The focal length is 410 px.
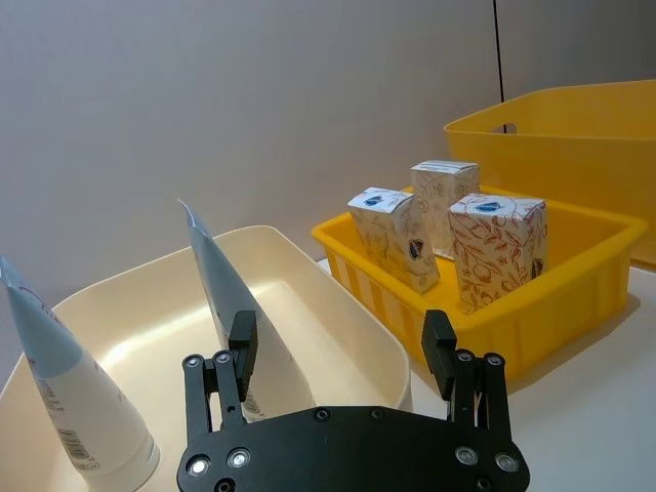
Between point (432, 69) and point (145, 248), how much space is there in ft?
1.357

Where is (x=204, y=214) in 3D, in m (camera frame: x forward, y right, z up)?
(0.460, -0.140, 0.038)

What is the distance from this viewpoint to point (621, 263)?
0.279m

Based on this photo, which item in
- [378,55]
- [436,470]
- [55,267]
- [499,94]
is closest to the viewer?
[436,470]

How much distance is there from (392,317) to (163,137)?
295 millimetres

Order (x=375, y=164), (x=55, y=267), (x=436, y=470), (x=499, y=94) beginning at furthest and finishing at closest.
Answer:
(x=499, y=94) → (x=375, y=164) → (x=55, y=267) → (x=436, y=470)

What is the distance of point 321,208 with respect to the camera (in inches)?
20.20

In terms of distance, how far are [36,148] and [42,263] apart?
0.384 feet

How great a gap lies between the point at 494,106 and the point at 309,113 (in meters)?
0.263

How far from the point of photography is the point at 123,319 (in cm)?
44.7

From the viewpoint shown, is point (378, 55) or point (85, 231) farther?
point (378, 55)

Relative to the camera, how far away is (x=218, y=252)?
20.3cm

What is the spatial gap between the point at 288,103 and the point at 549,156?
0.277 m

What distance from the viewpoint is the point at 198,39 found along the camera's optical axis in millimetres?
402

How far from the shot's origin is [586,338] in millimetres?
295

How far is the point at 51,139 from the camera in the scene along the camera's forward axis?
381 mm

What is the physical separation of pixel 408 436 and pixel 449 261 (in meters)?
0.340

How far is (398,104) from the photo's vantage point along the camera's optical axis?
511mm

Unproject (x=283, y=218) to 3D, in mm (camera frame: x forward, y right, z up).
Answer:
(498, -54, 36)

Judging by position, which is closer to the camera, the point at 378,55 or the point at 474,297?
the point at 474,297

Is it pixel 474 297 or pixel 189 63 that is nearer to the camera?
pixel 474 297

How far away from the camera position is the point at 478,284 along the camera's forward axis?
0.324 meters

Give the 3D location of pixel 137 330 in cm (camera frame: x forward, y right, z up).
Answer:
(45.3, -21.3, -9.3)
